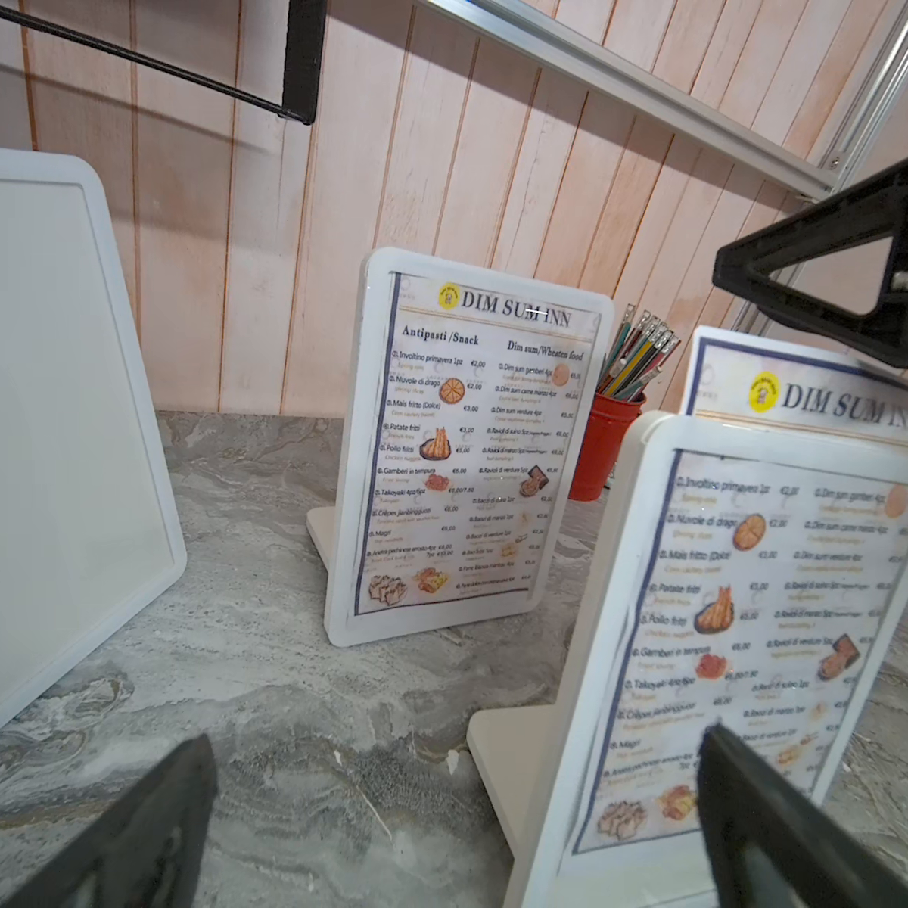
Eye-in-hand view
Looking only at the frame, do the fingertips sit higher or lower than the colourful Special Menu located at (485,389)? The fingertips are lower in the frame.
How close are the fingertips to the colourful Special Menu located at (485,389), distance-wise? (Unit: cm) The colourful Special Menu located at (485,389) is located 21 cm from the end effector's fingertips.
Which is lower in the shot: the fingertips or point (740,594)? The fingertips are lower in the shot.
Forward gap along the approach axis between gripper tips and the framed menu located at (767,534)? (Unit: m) Ignoring sideways offset, the framed menu located at (767,534) is ahead of the fingertips along the approach axis by 0.09 m.
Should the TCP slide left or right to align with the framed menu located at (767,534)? With the gripper as reference, the framed menu located at (767,534) sits to the right.
